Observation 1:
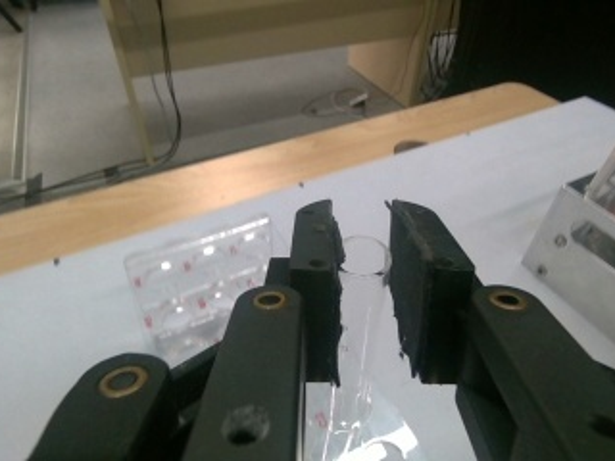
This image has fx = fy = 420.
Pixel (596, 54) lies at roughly 1010 millimetres from the camera.
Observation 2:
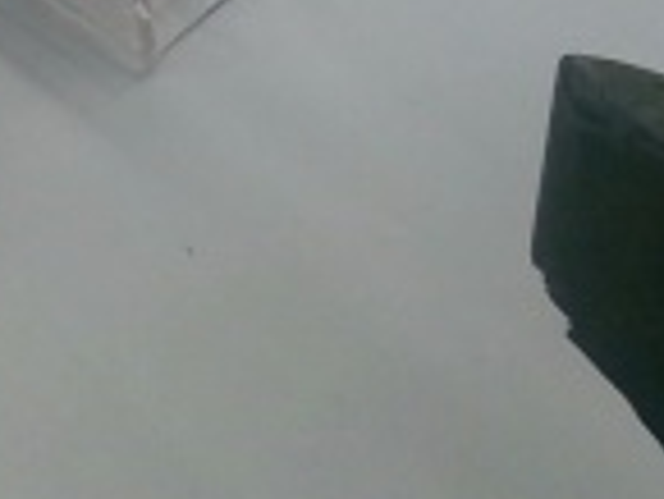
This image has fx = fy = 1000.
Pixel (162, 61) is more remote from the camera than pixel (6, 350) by 42 millimetres.
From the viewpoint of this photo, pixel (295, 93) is 242 millimetres away.
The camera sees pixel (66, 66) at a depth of 243 millimetres.
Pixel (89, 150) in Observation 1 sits 1675 millimetres from the camera.
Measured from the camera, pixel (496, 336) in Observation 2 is 212 millimetres away.
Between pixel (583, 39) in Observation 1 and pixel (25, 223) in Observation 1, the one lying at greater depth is pixel (583, 39) in Observation 1.
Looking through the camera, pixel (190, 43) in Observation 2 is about 248 millimetres away.
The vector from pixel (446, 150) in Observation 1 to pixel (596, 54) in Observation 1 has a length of 903 millimetres.
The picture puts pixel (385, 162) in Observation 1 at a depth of 400 millimetres.
